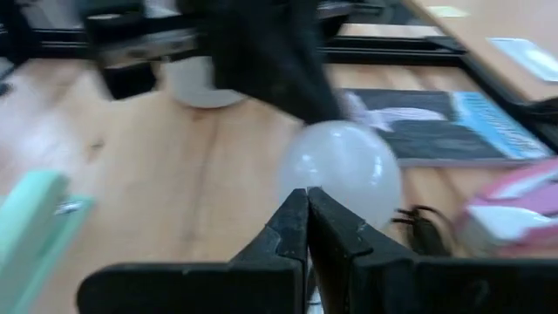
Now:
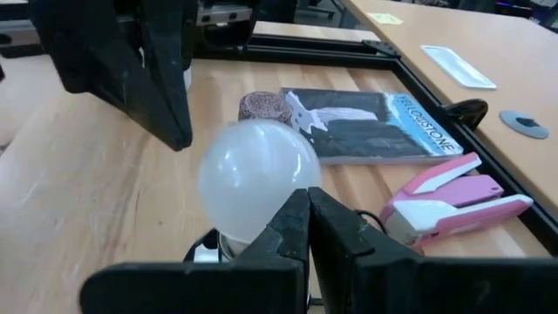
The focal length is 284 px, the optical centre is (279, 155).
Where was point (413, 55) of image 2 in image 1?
[482, 49]
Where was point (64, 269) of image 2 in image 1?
[152, 256]
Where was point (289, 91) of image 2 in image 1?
[350, 91]
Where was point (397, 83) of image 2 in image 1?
[465, 80]
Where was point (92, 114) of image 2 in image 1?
[167, 117]
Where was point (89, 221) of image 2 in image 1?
[169, 214]
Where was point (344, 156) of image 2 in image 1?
[411, 158]
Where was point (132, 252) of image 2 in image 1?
[208, 245]
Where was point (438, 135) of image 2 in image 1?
[518, 136]
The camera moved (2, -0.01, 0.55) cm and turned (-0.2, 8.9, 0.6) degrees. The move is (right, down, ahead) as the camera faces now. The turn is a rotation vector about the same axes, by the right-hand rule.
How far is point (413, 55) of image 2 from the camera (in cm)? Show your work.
Match in image 1: (482, 49)
Lens distortion: small
Without the rotation = (482, 49) rotated by (0.2, -8.9, -0.6) degrees = (421, 56)
Parallax in x = 421 - 413 = 8 px, too small to triangulate
Depth by eye ≈ 61.0 cm
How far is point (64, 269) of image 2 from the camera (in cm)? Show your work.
Match in image 1: (152, 256)
Lens distortion: small
Without the rotation = (152, 256) rotated by (0.2, -8.9, -0.6) degrees = (96, 265)
Parallax in x = 96 - 64 = 32 px
Pixels from centre = 96 - 279 = -183 px
Depth = (focal length · move right - pixels from centre · move ahead) / parallax = (284 · 2 - (-183) · 0.55) / 32 = (568 - (-100.65)) / 32 = 668.65 / 32 = 20.9 cm
